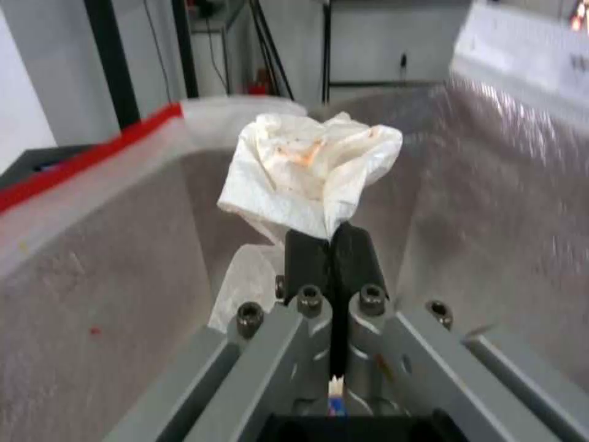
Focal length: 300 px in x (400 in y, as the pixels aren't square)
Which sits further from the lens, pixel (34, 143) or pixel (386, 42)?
pixel (386, 42)
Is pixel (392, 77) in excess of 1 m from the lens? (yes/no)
yes
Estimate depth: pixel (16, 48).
0.56 m
